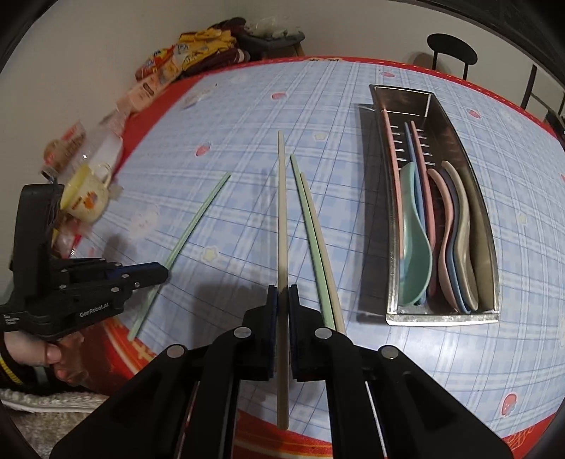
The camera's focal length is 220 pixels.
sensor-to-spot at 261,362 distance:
6.3 centimeters
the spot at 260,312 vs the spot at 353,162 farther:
the spot at 353,162
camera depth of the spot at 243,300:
18.2 centimeters
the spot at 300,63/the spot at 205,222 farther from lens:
the spot at 300,63
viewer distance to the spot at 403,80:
28.3 centimeters
